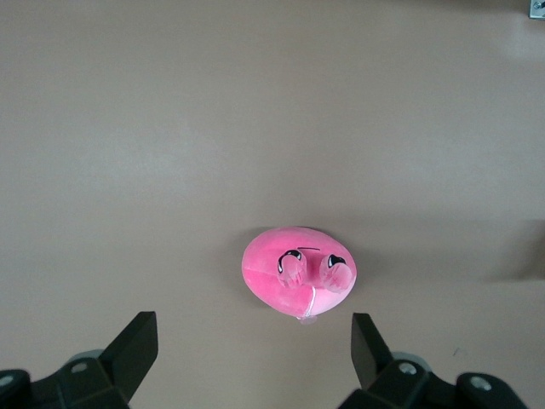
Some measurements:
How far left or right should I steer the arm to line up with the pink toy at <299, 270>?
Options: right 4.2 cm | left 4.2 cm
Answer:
right 4.2 cm
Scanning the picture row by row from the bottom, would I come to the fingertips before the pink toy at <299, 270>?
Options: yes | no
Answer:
yes
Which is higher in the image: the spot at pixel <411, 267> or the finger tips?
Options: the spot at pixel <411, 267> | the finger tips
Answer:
the spot at pixel <411, 267>
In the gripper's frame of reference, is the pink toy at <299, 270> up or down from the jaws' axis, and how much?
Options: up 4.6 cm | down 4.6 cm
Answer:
down 4.6 cm
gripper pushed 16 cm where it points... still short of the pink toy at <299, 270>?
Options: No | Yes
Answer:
Yes
